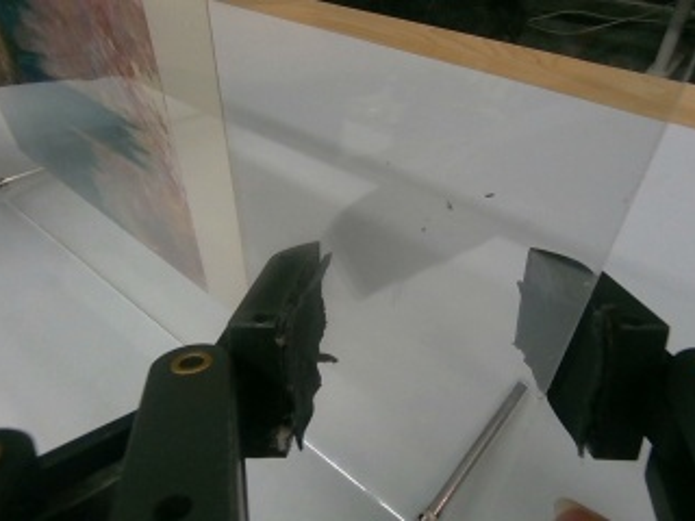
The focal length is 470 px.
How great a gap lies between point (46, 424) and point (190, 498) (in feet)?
0.619

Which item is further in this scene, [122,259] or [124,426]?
[122,259]

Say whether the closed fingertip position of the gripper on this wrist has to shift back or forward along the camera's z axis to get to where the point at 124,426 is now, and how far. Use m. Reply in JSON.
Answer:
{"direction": "back", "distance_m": 0.043}

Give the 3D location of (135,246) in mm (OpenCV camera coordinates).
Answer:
(-115, -8, 265)

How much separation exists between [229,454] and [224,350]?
0.021m

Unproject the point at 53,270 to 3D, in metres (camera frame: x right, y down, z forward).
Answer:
(-0.156, 0.005, 0.261)

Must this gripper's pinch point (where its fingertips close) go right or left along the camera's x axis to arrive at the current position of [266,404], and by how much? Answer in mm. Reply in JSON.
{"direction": "left", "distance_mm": 29}

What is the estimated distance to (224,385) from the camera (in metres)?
0.065

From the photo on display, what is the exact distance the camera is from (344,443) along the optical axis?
0.579 ft

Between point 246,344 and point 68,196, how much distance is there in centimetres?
28.5

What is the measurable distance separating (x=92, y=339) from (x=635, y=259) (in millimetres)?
258

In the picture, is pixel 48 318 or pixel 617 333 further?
pixel 48 318

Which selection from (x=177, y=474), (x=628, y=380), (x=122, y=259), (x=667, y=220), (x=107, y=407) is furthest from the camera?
(x=122, y=259)

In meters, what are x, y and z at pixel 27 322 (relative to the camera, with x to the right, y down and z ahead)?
(-0.155, 0.030, 0.238)

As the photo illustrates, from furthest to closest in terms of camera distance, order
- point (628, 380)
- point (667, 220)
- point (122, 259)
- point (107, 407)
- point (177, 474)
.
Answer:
point (122, 259), point (667, 220), point (107, 407), point (628, 380), point (177, 474)

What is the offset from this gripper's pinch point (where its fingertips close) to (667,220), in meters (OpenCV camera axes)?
(0.147, -0.027, 0.117)

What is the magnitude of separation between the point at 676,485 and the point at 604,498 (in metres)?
0.110

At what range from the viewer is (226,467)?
0.171ft

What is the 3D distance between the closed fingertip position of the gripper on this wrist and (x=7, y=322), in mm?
223

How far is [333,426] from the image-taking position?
0.594ft

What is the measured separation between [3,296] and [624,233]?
0.317m

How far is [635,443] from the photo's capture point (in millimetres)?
75

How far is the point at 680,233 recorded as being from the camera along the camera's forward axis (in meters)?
0.222

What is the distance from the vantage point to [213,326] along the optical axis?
0.726 feet

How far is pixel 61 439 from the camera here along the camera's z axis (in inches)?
7.65

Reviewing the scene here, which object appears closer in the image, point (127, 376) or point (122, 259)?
point (127, 376)

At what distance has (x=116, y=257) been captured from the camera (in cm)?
26.1
